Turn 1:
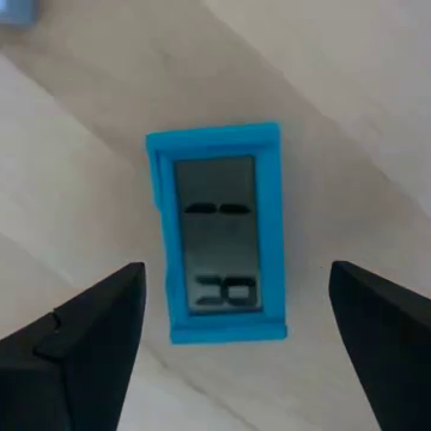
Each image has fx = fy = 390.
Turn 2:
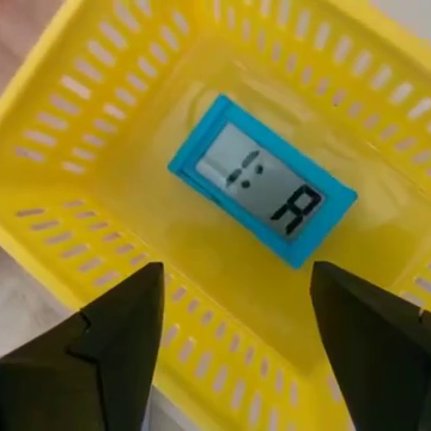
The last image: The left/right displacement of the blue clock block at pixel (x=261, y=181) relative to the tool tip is 0.4 inches right.
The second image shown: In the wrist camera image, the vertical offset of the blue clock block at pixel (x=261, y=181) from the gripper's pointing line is 0.6 inches up.
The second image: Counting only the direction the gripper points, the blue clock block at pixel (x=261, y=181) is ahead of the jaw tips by 1.7 inches.
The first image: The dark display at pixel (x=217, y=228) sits 0.6 inches from the gripper's fingertips.
